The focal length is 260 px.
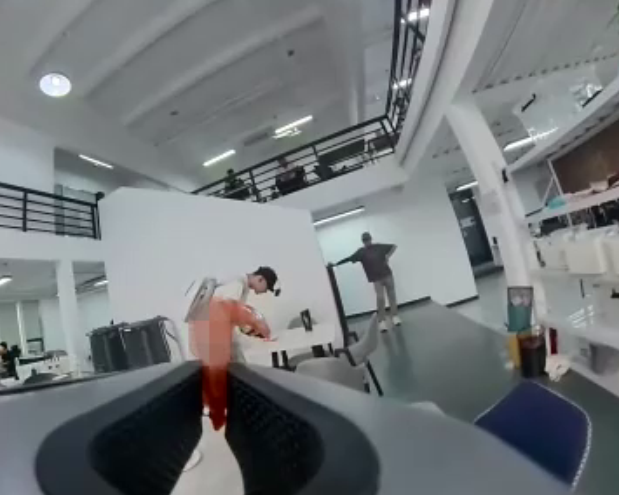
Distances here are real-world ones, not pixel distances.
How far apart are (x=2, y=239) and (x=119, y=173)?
13.744 feet

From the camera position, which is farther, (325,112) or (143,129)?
(325,112)

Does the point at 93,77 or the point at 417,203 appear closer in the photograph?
the point at 93,77

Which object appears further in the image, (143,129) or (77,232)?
(143,129)

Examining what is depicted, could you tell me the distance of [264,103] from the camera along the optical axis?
6772mm

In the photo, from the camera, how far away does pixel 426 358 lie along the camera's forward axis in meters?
3.097

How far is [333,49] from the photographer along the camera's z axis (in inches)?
218.54

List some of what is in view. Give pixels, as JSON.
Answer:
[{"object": "orange-pink shrimp", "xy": [213, 352]}]

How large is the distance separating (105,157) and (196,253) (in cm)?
384.2

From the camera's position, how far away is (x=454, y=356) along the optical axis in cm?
290.1

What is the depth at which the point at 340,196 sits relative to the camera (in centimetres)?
499.3

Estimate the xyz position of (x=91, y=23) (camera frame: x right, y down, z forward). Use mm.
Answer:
(-3354, -3966, 2585)

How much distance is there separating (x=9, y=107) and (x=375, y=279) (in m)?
7.555

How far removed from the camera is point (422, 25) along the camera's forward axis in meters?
2.615

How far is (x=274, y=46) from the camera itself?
5.082 m

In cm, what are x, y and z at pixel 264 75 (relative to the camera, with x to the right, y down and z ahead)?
(-88.4, -424.5, 580.2)

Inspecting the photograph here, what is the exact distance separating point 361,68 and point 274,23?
2062 mm

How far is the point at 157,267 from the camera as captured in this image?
12.266 feet
